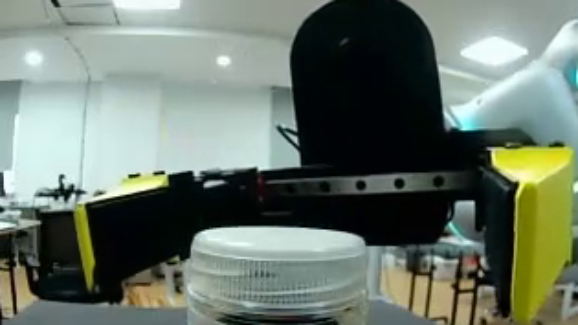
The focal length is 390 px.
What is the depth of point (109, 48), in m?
3.552
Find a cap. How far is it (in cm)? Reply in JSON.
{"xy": [276, 285], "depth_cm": 7.7}
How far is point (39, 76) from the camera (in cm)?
413.5
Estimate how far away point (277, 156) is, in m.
4.759
